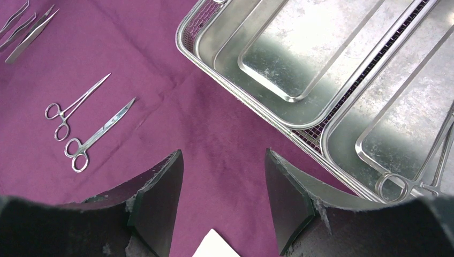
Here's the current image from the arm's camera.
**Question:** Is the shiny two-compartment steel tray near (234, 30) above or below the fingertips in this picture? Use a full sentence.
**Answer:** The shiny two-compartment steel tray near (234, 30) appears above the fingertips in the picture.

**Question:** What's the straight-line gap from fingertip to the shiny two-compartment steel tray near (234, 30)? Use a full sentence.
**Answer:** The gap between the jaw tips and the shiny two-compartment steel tray near (234, 30) is about 0.199 m.

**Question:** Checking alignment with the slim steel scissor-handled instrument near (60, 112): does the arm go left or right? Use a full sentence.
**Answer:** To bring the tool in line with the slim steel scissor-handled instrument near (60, 112), nudge it left.

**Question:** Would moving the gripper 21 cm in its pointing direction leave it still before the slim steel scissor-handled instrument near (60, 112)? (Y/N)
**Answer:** N.

